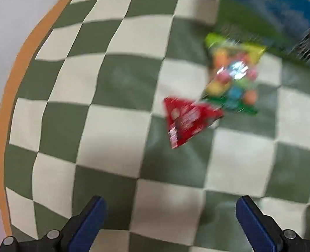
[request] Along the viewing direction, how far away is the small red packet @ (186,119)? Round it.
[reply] about 20 centimetres
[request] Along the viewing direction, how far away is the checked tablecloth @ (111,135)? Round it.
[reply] about 21 centimetres
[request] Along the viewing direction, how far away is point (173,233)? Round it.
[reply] about 18 centimetres
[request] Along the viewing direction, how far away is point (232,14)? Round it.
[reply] about 16 centimetres
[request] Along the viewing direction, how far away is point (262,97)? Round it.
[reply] about 19 centimetres
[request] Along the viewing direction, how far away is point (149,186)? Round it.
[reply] about 20 centimetres
